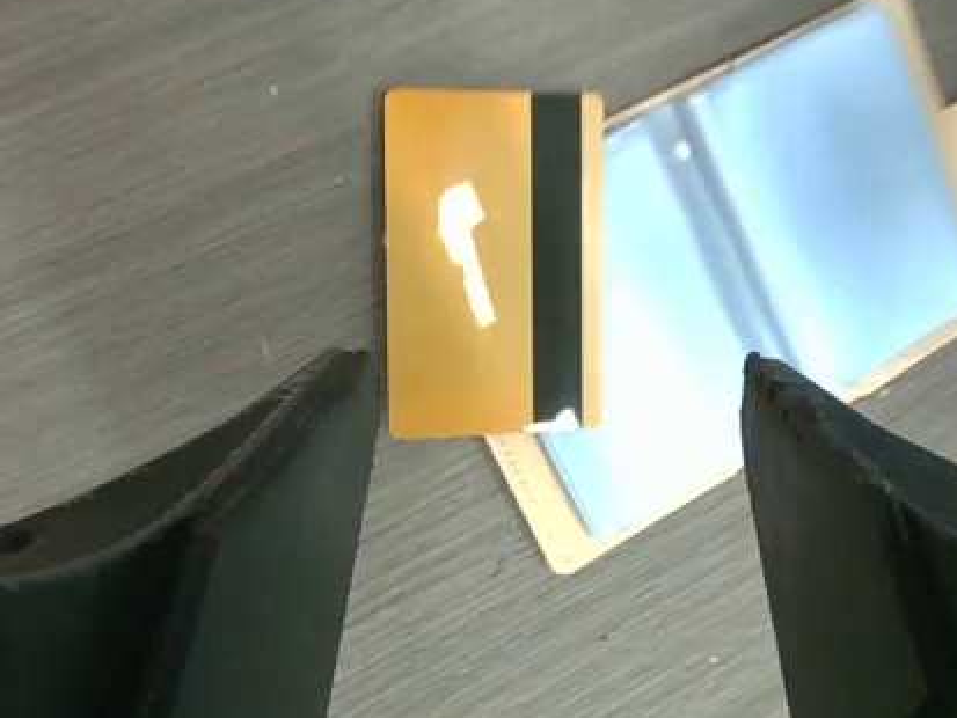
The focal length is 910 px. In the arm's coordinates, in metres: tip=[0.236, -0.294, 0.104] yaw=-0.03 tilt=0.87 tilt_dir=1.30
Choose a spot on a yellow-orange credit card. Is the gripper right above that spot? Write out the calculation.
Yellow-orange credit card: pixel (494, 251)
Going straight down, the gripper lands at: (471, 326)
Offset right in the picture ≈ 0.006 m
Offset up in the picture ≈ 0.018 m
Picture right, in the arm's axes = (cos(yaw), sin(yaw)) = (cos(-0.03), sin(-0.03)) = (1.000, -0.030)
Picture up, in the arm's axes = (-sin(yaw), cos(yaw)) = (0.030, 1.000)
Move = offset right · picture right + offset up · picture up = 0.006 · (1.000, -0.030) + 0.018 · (0.030, 1.000) = (0.007, 0.018) m
Goal = tip + move = (0.236, -0.294) + (0.007, 0.018) = (0.243, -0.276) m
Length of the move = √(0.007² + 0.018²) = 0.019 m
Lined up (within 0.02 m)? 0.019 < 0.02, so yes
